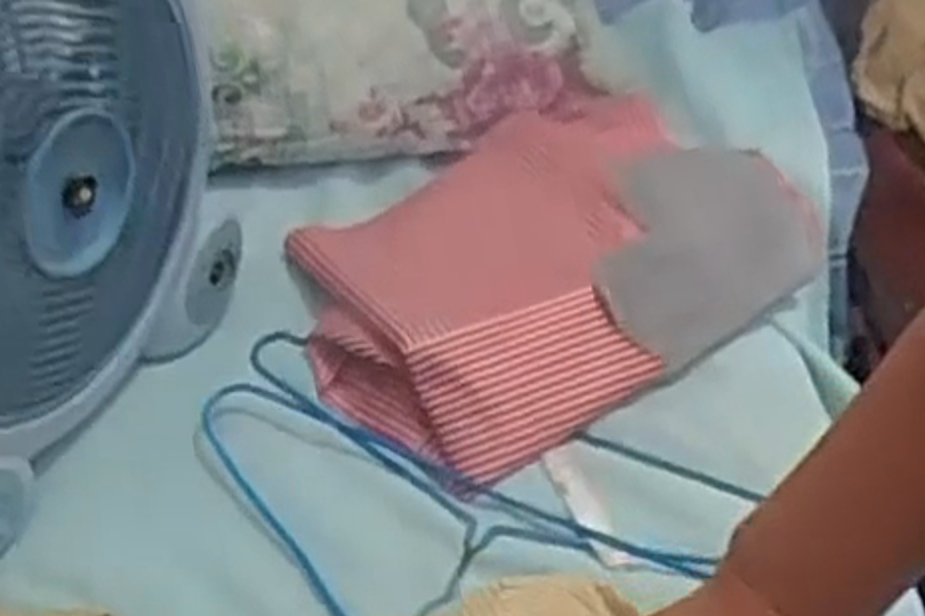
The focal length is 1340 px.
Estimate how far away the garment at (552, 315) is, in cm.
92.2
